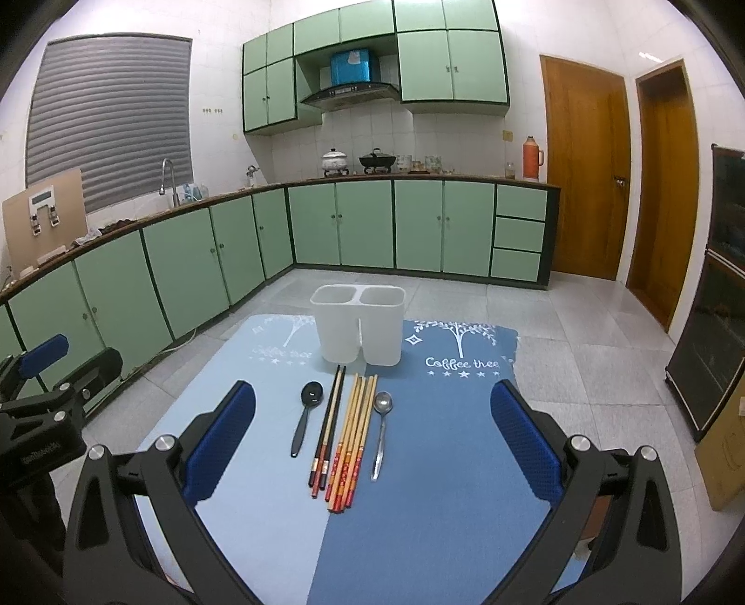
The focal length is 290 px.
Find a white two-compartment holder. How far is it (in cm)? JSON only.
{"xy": [358, 323], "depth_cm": 46.8}
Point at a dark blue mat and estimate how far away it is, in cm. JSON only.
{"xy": [447, 465], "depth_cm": 30.6}
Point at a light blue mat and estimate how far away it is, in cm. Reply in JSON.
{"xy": [242, 465], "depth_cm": 30.5}
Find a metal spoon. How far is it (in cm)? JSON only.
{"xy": [380, 430], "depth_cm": 36.1}
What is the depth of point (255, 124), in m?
2.108
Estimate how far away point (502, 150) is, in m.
1.971
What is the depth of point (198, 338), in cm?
151.5
